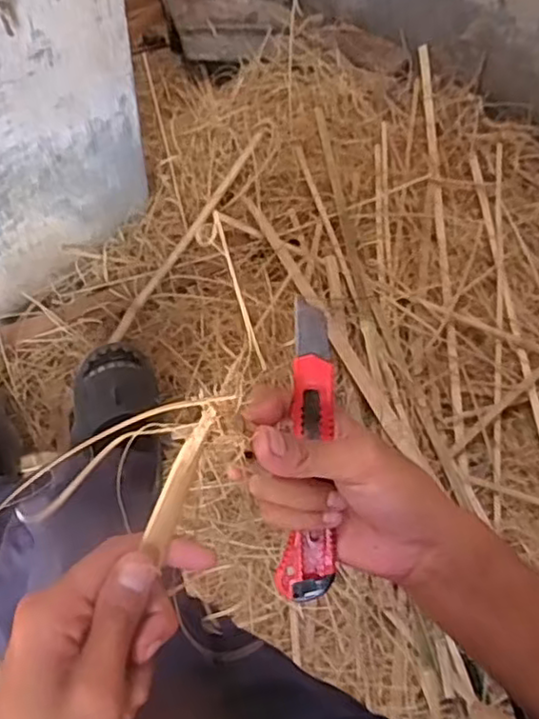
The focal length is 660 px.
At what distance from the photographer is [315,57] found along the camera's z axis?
133.7 cm

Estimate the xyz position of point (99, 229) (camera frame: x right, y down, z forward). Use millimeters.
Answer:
(-298, -222, 1119)

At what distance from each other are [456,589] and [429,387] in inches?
28.22

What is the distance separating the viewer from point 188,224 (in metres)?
1.18

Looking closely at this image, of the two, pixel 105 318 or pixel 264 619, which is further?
pixel 105 318

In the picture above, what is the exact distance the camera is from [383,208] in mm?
1232

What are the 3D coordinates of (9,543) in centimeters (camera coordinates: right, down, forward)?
(-22.0, 15.6, 51.5)

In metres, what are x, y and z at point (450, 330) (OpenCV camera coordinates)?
(0.280, -0.040, 1.123)

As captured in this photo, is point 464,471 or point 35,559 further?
point 464,471

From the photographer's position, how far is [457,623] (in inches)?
15.00

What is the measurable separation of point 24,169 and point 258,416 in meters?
0.73

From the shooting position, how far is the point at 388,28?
1.47m

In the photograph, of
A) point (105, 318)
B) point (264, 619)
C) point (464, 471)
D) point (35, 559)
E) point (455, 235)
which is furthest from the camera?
point (455, 235)

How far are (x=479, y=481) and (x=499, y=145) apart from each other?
24.89 inches

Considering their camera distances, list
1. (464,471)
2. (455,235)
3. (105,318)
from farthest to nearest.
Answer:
(455,235) > (105,318) > (464,471)

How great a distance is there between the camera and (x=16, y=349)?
1036mm

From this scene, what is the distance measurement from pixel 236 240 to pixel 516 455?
22.52 inches

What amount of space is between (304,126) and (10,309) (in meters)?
0.65

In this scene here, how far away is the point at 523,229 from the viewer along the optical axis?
1241 mm

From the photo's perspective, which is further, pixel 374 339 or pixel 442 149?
pixel 442 149

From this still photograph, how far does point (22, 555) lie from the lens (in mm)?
507

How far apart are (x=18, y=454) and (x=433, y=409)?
0.64 meters

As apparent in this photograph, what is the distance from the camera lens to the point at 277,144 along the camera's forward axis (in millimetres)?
1233
